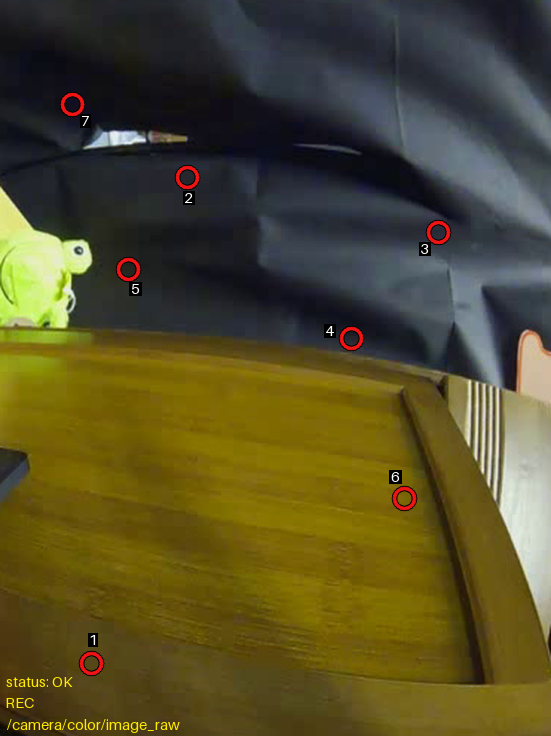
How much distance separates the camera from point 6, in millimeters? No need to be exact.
166 mm.
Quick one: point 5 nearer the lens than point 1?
No.
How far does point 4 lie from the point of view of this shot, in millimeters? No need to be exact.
790 mm.
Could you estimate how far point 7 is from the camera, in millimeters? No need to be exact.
609 mm.
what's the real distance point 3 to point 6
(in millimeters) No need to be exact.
712 mm.
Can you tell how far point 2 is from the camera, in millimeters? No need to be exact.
714 mm.
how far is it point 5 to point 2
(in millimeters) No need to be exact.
191 mm.
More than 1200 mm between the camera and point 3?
No.
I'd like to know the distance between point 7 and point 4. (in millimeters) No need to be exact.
633 mm.
